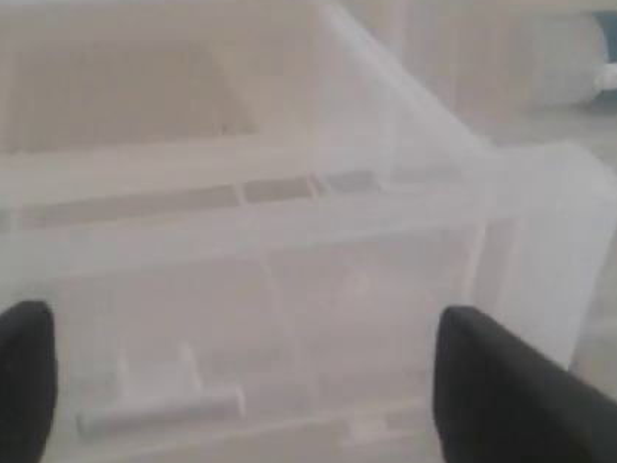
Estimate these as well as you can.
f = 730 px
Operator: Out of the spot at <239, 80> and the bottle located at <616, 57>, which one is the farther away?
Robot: The bottle located at <616, 57> sits farther back.
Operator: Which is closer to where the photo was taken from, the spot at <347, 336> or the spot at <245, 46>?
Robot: The spot at <245, 46> sits closer.
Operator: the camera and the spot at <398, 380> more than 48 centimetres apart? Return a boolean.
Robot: false
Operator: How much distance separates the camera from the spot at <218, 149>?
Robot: Looks like 24.2 centimetres.
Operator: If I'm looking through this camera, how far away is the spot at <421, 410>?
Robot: The camera is 32.2 centimetres from the spot at <421, 410>.
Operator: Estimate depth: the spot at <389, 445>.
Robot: 32.4 centimetres.
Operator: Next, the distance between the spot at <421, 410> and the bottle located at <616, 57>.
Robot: It's about 16.2 centimetres.
